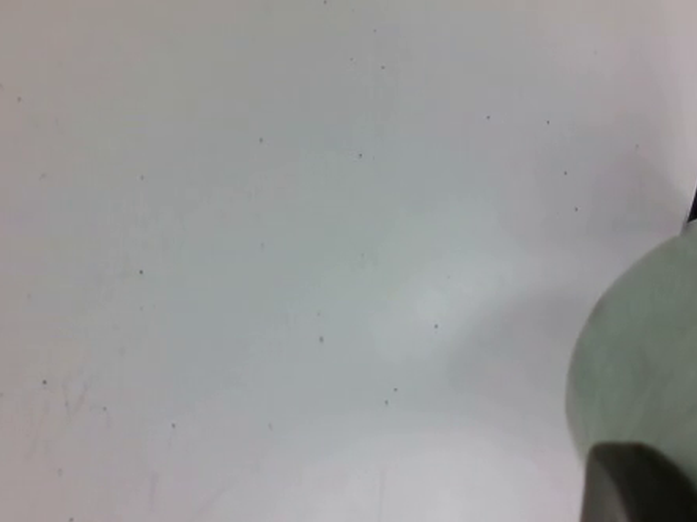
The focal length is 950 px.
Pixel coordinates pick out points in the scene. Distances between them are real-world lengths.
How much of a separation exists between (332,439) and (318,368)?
2.8cm

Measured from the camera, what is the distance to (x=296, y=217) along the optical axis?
38.6 centimetres

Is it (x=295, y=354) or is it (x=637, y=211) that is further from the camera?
(x=637, y=211)

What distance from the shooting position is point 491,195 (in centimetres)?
46.6

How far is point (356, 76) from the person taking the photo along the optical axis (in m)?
0.432

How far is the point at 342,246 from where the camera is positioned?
39.8 centimetres

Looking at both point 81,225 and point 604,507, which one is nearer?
point 604,507

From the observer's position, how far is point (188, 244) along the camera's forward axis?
34.8 centimetres

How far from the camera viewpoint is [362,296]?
0.398 metres

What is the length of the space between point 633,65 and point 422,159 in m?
0.203

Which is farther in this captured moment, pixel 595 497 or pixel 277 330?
pixel 277 330

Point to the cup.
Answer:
(693, 343)

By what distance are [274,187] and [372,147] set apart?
0.202 feet

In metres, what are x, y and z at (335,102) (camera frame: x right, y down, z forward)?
(-0.006, -0.069, 0.419)

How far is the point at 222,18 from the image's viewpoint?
0.390 metres

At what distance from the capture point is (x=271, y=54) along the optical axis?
40.2cm

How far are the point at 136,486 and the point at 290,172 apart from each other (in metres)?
0.145

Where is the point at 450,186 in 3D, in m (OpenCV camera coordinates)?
(0.048, -0.035, 0.449)
